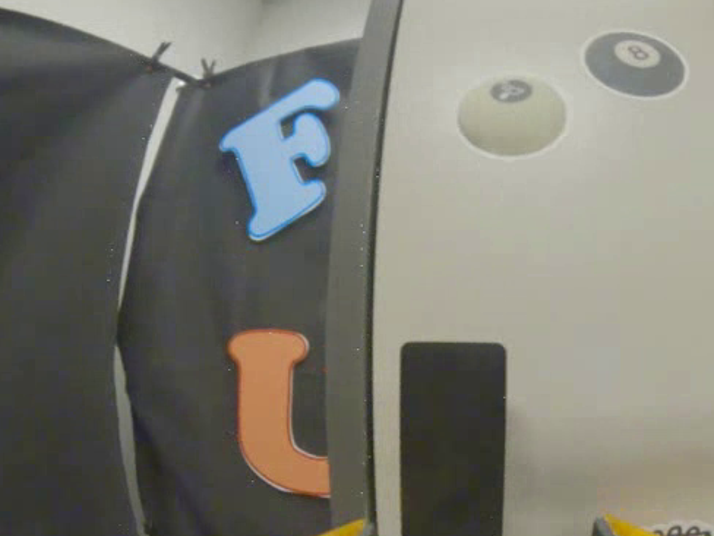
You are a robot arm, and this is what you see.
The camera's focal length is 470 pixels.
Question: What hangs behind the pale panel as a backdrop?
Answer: Dark fabric curtains

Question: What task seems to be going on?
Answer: Unclear; perhaps approaching a pale panel

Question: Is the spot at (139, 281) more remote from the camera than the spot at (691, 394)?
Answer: Yes.

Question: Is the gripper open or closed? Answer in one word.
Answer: Open

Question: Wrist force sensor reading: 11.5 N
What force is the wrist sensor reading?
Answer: The wrist force sensor reads 11.5 N.

